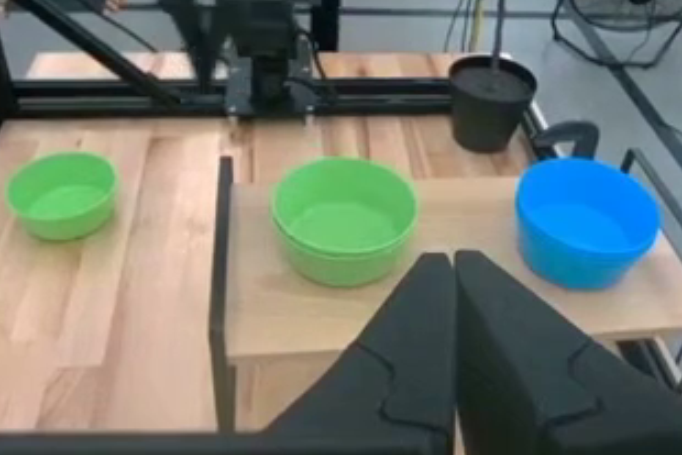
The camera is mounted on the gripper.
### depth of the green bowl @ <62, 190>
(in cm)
Close to 82.8 cm.

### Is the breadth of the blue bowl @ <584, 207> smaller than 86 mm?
Nope

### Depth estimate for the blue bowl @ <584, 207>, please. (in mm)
Estimated at 631 mm.

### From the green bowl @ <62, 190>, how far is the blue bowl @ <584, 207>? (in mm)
It's about 586 mm.

